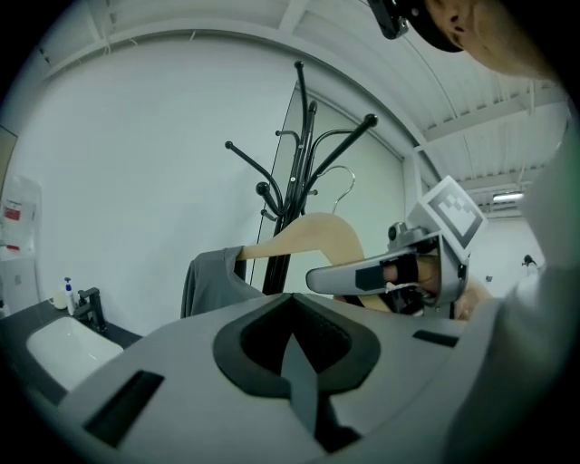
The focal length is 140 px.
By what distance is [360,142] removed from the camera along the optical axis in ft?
3.451

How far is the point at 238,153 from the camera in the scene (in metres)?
0.301

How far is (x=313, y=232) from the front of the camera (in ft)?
0.503

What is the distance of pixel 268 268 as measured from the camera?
0.304 m

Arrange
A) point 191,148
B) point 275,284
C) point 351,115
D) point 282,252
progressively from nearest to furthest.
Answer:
point 282,252
point 275,284
point 191,148
point 351,115

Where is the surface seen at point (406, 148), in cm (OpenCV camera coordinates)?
(140.4, -100.6, 121.3)

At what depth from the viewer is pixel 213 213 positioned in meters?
0.524

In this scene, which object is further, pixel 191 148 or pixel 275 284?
pixel 191 148

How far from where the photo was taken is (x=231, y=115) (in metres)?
0.540

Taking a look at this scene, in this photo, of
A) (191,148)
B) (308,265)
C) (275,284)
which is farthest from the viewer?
(308,265)

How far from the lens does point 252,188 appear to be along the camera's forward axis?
1.950 feet

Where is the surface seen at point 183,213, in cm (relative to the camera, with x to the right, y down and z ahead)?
(-43.8, -7.1, 47.3)

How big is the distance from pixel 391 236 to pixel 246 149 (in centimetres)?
67.6

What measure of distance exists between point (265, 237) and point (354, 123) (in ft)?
4.437

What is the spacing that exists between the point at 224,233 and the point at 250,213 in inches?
5.69

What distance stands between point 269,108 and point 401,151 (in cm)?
166.8

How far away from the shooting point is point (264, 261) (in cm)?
73.3

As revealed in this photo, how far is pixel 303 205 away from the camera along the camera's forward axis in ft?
1.010

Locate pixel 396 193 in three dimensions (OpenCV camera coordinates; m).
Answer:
(1.161, -0.411, 1.257)

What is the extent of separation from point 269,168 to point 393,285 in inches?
26.68

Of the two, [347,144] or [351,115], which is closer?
[347,144]

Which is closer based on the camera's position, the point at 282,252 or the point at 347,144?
the point at 282,252

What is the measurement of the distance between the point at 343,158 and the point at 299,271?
0.900 m
